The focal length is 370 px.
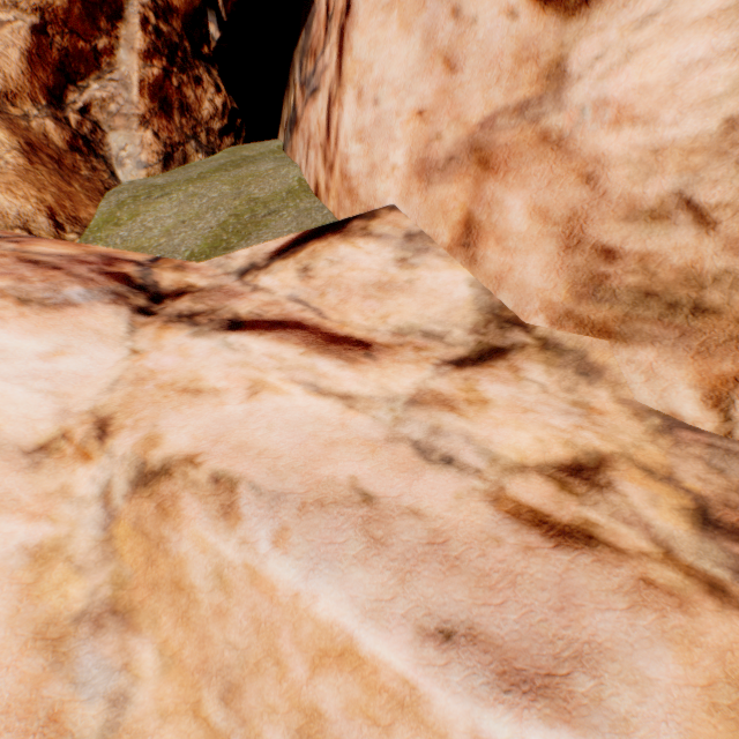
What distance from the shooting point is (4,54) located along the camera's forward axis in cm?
709

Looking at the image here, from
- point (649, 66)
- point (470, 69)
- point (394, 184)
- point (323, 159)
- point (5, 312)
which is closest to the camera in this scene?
point (649, 66)

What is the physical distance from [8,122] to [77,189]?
54.8 inches

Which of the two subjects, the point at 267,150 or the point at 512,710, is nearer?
the point at 512,710

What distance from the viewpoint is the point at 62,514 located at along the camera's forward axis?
262cm

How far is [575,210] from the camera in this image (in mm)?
3219

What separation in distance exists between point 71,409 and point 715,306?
4945 mm

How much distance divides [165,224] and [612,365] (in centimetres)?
822

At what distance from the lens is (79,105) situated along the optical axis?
8492mm

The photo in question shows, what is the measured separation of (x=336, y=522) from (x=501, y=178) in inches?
142

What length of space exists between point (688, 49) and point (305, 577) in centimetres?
439

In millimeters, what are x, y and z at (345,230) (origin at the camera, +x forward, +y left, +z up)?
(5016, 321, 1889)

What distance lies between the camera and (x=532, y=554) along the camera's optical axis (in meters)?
1.97

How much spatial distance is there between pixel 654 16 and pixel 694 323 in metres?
2.30

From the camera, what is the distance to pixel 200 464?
2555 mm

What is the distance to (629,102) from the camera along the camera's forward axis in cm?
286

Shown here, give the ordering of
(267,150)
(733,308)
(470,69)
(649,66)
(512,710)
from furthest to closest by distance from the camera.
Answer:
(267,150) > (470,69) > (649,66) > (733,308) > (512,710)

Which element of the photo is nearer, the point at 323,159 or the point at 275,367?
the point at 275,367

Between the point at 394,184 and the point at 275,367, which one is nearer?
the point at 275,367

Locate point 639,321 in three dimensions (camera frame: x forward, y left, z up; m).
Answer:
(2.91, -2.12, 0.38)

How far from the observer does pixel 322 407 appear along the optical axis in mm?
3084

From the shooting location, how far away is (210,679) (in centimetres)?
220

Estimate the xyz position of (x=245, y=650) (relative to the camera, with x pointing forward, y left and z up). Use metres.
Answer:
(2.18, 0.73, -1.66)
